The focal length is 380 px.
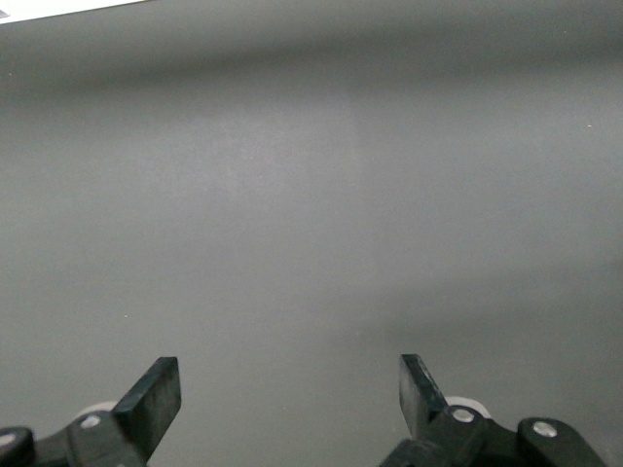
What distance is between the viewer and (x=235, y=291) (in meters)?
0.640

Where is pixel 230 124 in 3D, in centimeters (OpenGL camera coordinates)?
(-13.8, 18.7, -61.8)

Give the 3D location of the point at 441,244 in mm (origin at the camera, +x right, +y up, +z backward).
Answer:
(210, -12, -623)

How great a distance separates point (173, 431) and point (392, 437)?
0.386 m

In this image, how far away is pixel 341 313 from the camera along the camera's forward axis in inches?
25.09

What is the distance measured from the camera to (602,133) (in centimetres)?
60.0

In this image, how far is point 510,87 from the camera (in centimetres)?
59.9

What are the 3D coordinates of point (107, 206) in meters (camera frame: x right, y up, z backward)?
(-0.351, 0.053, -0.635)

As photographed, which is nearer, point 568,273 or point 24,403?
point 568,273

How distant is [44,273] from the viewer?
64.8 cm

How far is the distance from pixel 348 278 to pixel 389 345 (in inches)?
5.34

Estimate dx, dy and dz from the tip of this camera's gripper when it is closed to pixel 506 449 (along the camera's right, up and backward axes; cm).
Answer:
(6.1, 0.6, 6.6)

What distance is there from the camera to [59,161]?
24.86 inches

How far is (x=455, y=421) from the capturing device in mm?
102

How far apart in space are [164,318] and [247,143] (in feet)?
1.087

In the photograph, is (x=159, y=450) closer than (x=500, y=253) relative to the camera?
No

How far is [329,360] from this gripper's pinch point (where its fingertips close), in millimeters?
503

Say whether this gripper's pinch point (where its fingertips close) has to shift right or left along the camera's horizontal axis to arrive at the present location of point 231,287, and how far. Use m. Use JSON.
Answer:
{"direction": "left", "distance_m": 0.131}

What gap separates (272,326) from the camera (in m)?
0.643

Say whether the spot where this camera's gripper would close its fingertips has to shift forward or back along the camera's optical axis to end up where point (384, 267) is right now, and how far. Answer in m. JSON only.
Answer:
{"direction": "forward", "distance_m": 0.464}

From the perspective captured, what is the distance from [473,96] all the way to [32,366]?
2.893 feet

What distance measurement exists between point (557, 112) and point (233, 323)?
634mm

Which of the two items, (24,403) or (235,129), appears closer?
(235,129)

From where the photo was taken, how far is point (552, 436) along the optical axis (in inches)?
3.66

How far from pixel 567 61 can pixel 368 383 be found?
615mm
